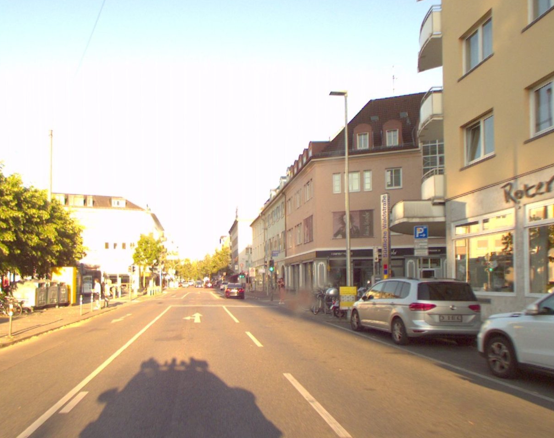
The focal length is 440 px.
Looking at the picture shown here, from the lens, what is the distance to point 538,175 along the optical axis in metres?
14.0

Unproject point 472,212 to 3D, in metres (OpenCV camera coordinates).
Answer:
(6.36, -0.10, 16.78)

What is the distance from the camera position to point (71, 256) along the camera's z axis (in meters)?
27.0

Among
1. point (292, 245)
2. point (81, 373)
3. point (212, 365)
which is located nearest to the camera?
point (81, 373)

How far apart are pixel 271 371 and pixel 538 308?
4027mm

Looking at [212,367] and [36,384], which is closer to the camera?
[36,384]

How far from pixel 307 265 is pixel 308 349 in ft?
105

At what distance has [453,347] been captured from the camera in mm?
10701

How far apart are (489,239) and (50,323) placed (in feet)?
54.4

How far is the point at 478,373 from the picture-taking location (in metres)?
7.70

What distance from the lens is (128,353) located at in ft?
28.1

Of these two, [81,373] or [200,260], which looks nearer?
[81,373]

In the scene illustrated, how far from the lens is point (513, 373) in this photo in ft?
24.8

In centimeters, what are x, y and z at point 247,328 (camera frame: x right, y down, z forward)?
(-97, 332, 1334)

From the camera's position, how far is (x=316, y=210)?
37.1m

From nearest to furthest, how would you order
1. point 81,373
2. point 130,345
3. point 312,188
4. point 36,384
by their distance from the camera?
point 36,384 < point 81,373 < point 130,345 < point 312,188

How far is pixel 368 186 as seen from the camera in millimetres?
42532

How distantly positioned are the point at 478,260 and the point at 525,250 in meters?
3.72

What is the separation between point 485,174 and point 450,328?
7.20m

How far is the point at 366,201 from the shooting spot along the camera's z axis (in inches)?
1408

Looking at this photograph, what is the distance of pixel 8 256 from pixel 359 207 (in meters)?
25.5

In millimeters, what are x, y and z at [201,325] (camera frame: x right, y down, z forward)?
(-2539, 3432, 13950)

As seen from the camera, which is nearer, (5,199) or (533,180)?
(533,180)
